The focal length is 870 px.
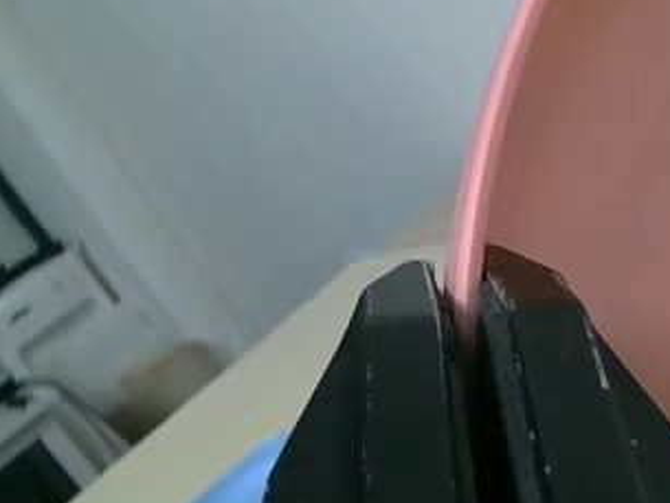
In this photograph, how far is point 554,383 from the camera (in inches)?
2.71

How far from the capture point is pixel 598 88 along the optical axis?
11.3cm

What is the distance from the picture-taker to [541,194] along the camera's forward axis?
109 mm

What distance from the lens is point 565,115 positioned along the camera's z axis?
110 mm

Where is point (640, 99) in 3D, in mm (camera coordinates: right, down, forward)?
(42, -21, 118)

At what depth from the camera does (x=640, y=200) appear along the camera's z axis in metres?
0.119

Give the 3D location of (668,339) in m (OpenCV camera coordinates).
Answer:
(0.046, 0.012, 0.119)

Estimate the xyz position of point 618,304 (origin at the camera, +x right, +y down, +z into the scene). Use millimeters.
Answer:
(38, 7, 116)

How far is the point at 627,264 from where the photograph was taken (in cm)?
11.7

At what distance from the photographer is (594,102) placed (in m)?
0.113

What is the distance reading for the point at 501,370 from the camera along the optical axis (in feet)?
0.244

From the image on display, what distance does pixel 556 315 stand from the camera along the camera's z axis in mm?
75
